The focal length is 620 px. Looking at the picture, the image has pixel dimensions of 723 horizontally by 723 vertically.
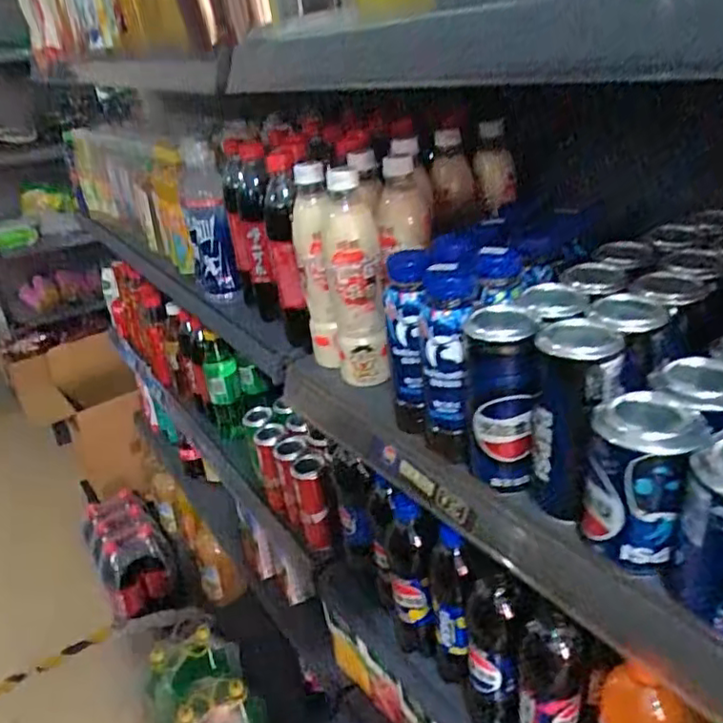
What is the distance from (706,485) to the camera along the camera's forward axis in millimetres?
345

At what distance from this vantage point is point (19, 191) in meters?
2.290

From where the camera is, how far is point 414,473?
0.577 m

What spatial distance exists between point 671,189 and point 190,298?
2.333 ft

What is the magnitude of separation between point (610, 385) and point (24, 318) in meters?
2.704

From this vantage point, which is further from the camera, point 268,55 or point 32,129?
point 32,129

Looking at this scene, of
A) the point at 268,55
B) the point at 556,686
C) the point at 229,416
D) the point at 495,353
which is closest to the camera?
the point at 495,353

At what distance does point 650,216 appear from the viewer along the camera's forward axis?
597mm

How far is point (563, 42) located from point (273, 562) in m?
1.059

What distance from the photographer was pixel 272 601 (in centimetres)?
148.5

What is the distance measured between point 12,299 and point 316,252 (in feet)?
7.842

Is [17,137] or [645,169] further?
[17,137]

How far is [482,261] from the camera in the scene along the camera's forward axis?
504 mm

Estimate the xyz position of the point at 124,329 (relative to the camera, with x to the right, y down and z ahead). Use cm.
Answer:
(-64.3, -8.7, 169.2)

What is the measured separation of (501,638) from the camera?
61.8cm

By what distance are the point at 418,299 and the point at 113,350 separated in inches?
58.77

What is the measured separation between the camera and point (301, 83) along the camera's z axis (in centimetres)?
49.2

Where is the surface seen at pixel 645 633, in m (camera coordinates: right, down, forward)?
(0.190, 0.182, 0.416)

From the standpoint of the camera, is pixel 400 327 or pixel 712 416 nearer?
pixel 712 416

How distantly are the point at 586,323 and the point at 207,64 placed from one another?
1.604 ft

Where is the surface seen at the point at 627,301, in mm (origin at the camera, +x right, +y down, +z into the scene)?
(199, -45, 467)

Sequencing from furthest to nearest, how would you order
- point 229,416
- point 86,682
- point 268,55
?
point 86,682 > point 229,416 > point 268,55

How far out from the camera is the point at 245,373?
1185 mm
